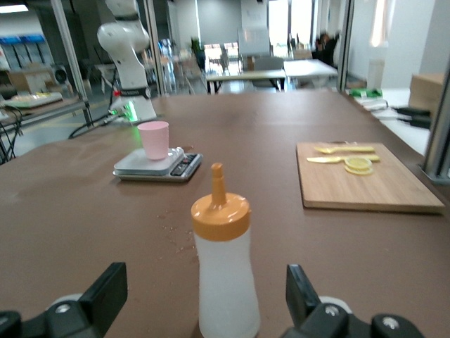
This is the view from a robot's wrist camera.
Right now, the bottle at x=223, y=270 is 9cm from the gripper tips.
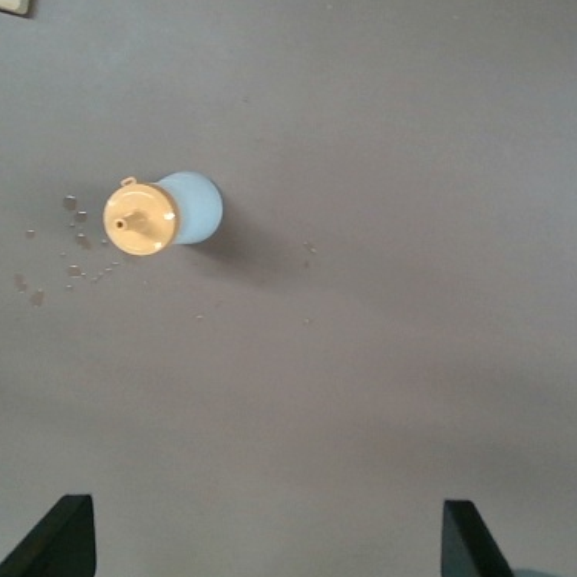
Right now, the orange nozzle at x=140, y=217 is 31cm from the gripper tips.
